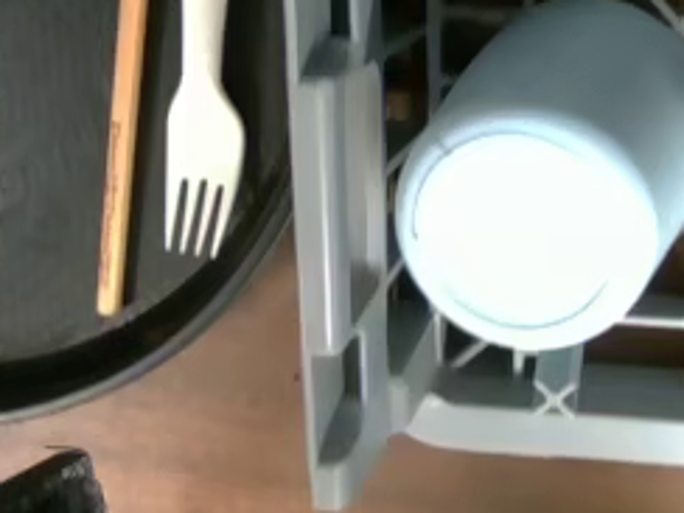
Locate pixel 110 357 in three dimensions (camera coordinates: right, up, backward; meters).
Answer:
(-0.078, -0.035, -0.349)

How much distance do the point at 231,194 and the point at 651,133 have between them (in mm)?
161

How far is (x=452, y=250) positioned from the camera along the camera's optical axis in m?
0.192

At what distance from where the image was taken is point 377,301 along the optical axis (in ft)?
0.770

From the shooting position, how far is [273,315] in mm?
342

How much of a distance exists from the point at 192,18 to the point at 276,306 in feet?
0.351

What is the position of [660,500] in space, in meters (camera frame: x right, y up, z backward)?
(0.117, -0.091, -0.328)

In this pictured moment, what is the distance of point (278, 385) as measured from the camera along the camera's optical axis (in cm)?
35.3

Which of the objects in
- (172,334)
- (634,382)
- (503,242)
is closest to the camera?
(503,242)

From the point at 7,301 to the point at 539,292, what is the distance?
239mm

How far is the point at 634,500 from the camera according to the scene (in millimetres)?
331

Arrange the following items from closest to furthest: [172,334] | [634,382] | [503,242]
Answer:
[503,242] → [634,382] → [172,334]

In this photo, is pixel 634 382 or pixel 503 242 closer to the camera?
pixel 503 242

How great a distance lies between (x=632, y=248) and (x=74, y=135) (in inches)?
8.45

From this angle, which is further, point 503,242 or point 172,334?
point 172,334

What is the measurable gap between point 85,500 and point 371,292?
132 millimetres

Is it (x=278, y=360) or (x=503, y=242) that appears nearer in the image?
(x=503, y=242)

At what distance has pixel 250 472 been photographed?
0.374m

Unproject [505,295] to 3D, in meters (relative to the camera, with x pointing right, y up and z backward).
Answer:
(0.035, -0.008, -0.191)

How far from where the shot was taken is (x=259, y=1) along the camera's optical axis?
11.39 inches

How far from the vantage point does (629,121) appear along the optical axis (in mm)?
184

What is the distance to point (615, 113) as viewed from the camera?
18.3 centimetres

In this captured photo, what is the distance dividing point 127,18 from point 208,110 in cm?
3.8
